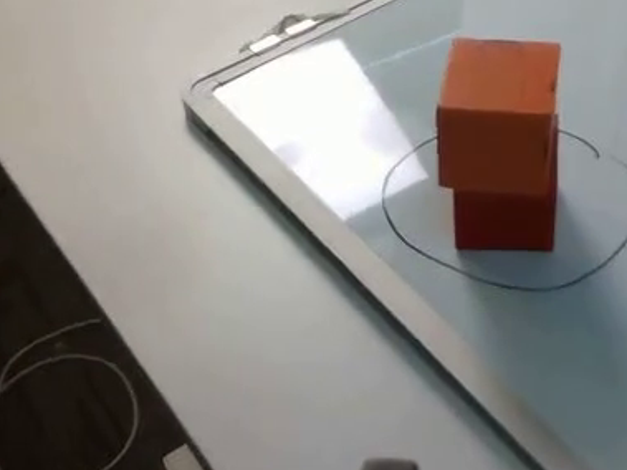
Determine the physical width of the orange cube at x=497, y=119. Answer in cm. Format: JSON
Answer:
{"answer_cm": 5.1}
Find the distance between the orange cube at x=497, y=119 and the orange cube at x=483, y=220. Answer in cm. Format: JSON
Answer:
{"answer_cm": 7.4}
